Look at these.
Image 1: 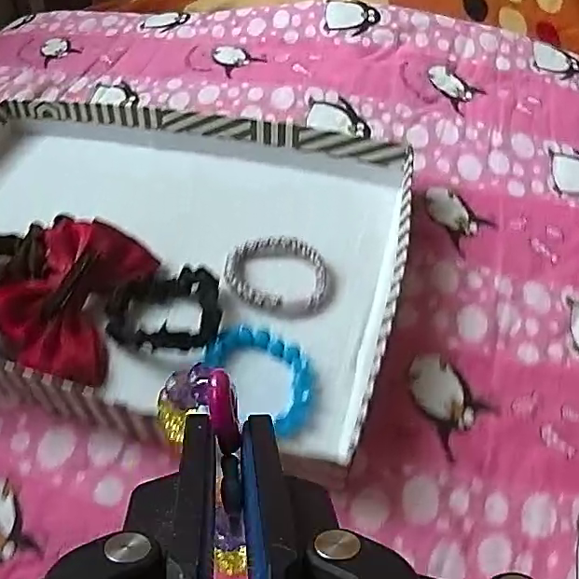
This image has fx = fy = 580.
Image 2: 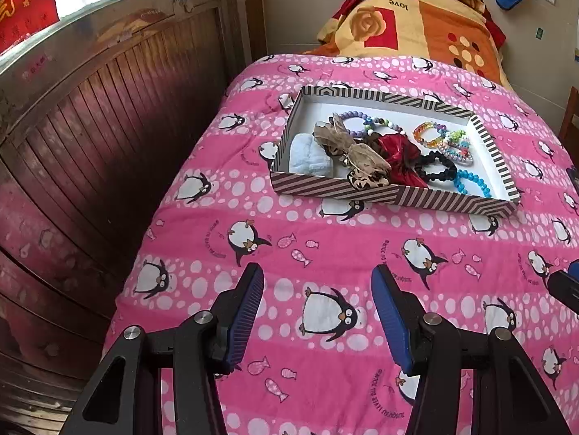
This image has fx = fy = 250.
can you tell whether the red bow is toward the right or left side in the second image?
right
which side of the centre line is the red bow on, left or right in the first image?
left
